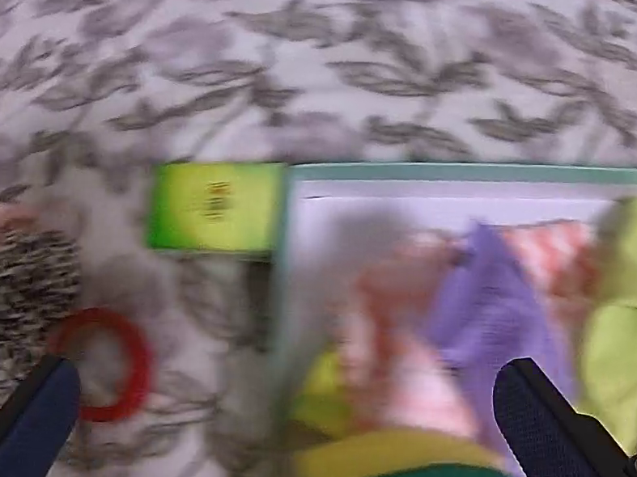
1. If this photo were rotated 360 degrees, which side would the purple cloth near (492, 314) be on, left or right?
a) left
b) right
b)
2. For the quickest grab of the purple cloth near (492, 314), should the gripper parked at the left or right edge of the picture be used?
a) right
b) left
a)
